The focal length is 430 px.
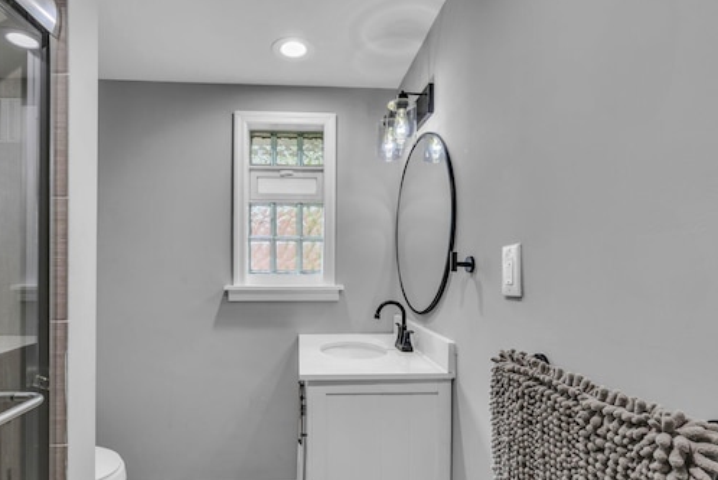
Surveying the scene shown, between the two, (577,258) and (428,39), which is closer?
(577,258)

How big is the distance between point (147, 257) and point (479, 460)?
1.89m

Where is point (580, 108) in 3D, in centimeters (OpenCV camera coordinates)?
(45, -26, 93)

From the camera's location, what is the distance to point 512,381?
39.0 inches

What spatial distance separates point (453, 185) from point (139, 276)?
1714 mm

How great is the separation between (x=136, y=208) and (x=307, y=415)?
5.04 feet

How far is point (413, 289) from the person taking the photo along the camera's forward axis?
2122mm

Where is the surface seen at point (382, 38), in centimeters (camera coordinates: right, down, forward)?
(10, -91, 202)

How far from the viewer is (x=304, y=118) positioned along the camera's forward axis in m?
2.46

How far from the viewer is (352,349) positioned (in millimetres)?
2192

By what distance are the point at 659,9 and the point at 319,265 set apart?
1.94 metres

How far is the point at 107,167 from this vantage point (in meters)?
2.26

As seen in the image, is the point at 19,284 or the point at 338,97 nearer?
the point at 19,284

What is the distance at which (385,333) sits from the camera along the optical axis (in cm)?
245

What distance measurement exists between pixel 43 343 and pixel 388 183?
1.85m

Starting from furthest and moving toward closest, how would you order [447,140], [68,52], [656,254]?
[447,140]
[68,52]
[656,254]

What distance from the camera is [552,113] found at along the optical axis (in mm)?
1031

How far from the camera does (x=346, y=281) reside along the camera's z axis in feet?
7.99

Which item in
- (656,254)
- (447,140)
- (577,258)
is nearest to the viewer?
(656,254)

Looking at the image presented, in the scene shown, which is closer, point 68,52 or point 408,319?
point 68,52

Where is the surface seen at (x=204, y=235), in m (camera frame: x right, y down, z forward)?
(-0.86, -0.02, 2.32)

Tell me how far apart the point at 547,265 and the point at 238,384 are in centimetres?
182

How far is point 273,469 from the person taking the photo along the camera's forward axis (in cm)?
228
